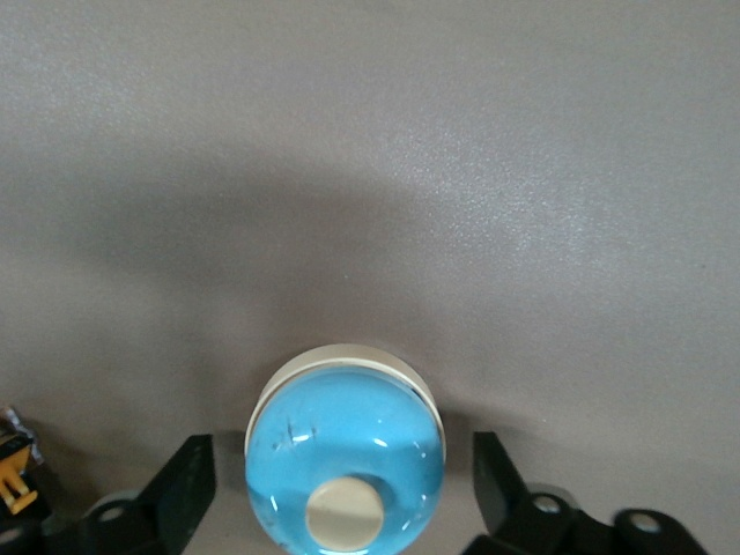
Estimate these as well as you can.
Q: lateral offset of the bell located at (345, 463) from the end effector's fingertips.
0.3 cm to the right

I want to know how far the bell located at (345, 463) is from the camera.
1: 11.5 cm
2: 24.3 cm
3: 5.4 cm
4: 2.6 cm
1

